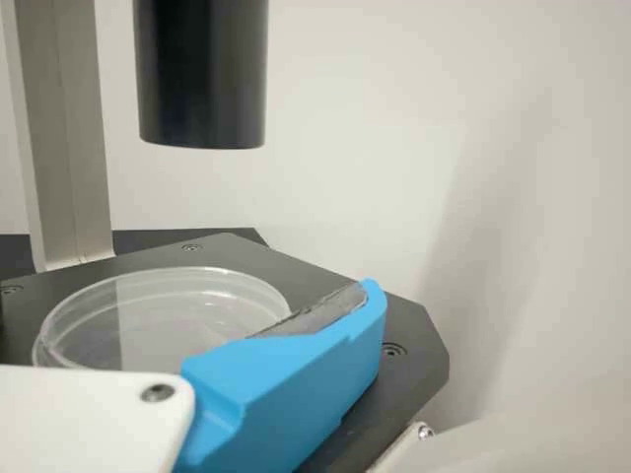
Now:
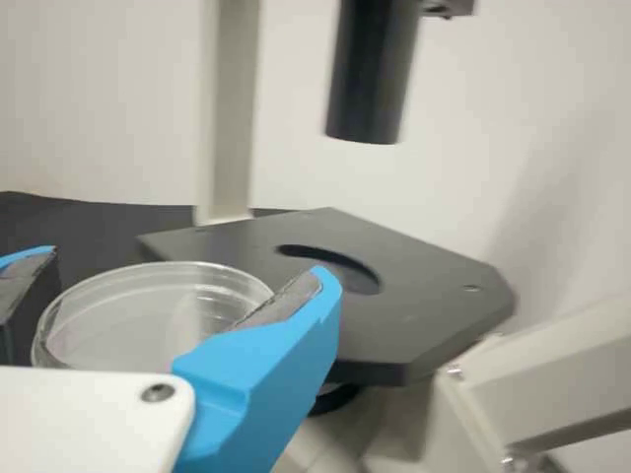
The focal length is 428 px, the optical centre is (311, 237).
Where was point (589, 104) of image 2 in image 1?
[525, 76]
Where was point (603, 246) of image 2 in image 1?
[555, 252]
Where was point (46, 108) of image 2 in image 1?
out of view
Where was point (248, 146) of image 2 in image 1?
[96, 160]
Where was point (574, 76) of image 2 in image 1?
[505, 42]
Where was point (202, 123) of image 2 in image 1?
[19, 136]
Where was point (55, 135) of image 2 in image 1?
out of view
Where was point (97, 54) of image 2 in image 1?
out of view
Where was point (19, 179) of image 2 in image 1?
out of view
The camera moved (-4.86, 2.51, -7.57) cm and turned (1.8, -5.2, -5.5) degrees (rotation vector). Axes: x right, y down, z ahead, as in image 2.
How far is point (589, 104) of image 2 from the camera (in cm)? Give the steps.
Same point in image 1: (525, 76)
Lens distortion: small
Without the rotation = (525, 76) rotated by (-1.8, 5.2, 5.5) degrees = (588, 107)
Parallax in y = 107 - 104 = 3 px, too small to triangulate
Depth ≈ 34.1 cm
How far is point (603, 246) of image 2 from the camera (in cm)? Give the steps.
Same point in image 1: (555, 252)
Lens distortion: small
Without the rotation = (555, 252) rotated by (-1.8, 5.2, 5.5) degrees = (607, 293)
Parallax in y = 293 - 246 = 47 px
Pixels from centre = 293 - 237 = 56 px
Depth = (focal length * move down - pixels from centre * move ahead) / parallax = (428 * 2.51 - 56 * (-7.57)) / 47 = (1074.28 - (-423.92)) / 47 = 1498.2 / 47 = 31.9 cm
